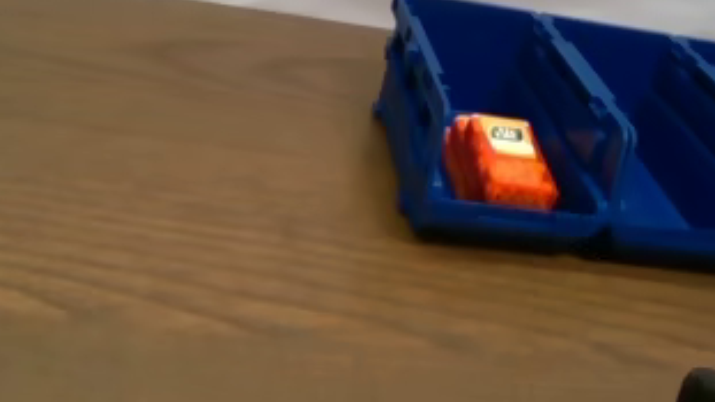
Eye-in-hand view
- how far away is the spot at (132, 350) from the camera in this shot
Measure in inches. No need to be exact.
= 12
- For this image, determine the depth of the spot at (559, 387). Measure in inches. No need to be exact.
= 14
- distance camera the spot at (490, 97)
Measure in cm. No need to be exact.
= 52
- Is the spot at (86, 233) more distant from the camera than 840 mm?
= No
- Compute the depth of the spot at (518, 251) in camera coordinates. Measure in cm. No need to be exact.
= 42
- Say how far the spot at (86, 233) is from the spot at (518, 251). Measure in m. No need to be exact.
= 0.23
